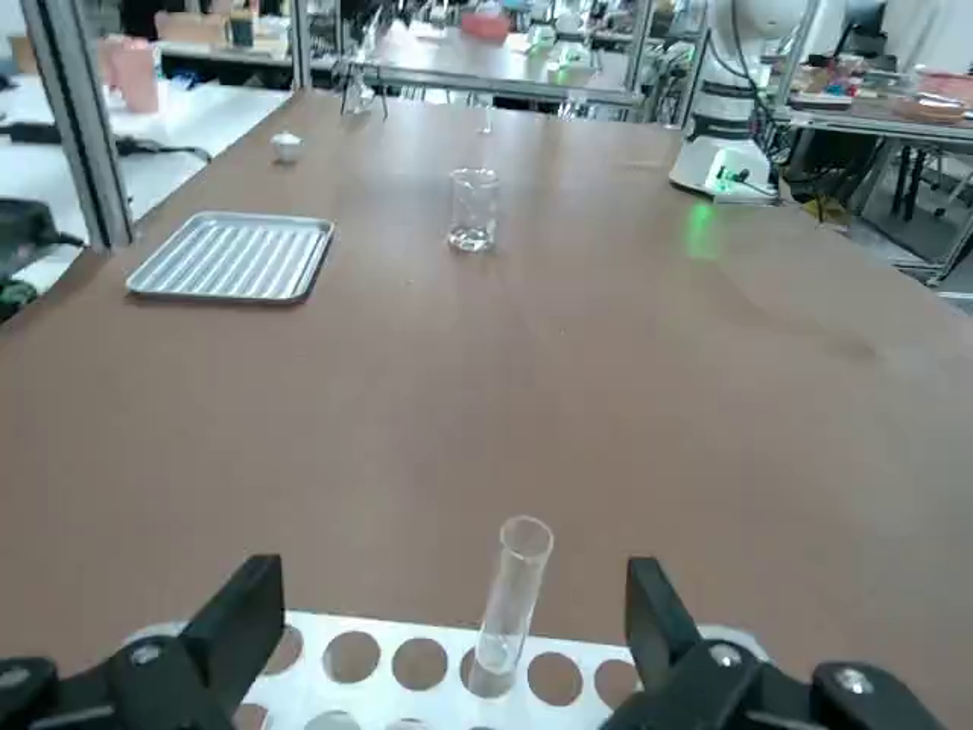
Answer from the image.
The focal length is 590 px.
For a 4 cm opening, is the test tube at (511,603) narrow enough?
yep
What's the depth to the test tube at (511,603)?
20.9 cm
